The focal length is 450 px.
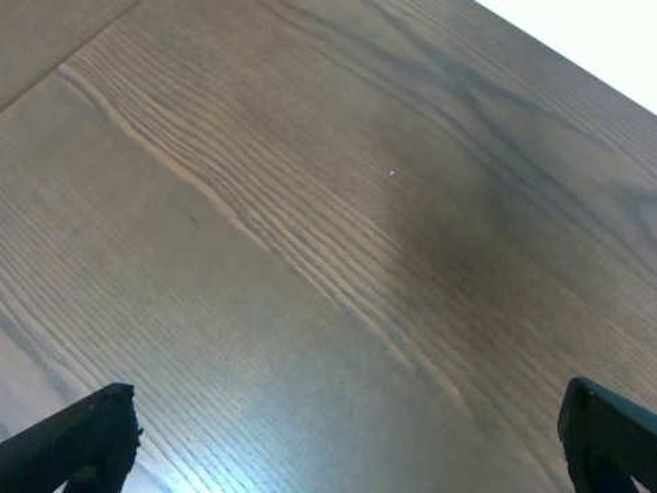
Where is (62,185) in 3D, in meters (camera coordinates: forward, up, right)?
(0.410, 0.056, -0.243)

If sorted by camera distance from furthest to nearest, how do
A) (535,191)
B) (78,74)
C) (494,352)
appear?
(78,74), (535,191), (494,352)

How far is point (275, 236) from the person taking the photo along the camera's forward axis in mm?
399

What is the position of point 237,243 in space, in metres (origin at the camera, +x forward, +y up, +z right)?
(0.396, 0.003, -0.080)

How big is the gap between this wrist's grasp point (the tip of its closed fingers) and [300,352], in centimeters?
28.0

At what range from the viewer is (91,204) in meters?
0.41

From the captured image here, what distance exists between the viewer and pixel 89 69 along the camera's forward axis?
44.8cm

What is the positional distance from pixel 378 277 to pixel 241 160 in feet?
0.55

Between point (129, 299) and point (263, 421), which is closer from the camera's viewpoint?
point (263, 421)

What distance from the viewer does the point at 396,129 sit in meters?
0.43

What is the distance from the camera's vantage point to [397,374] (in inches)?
14.35

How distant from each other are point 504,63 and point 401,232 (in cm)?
22.1

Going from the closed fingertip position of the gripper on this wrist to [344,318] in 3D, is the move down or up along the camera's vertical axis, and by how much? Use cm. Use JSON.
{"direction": "down", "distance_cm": 2.7}

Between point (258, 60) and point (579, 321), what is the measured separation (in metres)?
0.39

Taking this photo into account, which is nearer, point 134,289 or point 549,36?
point 134,289

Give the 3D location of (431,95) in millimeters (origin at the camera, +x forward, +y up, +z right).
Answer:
(446, 153, 104)

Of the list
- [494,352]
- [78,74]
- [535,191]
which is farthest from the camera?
[78,74]

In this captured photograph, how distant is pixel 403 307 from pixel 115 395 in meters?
0.31

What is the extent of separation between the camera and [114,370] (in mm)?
363

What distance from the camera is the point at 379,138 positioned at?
0.43 metres

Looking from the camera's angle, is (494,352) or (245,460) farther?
(494,352)

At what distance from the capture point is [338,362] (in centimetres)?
36.6

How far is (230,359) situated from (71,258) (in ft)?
0.55

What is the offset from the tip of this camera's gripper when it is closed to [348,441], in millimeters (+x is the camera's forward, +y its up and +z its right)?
(254, -120, 14)

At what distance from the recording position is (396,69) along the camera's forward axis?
45.4cm

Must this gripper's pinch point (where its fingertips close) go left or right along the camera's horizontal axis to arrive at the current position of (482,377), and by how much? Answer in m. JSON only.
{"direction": "right", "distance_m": 0.126}

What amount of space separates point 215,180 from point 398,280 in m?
0.19
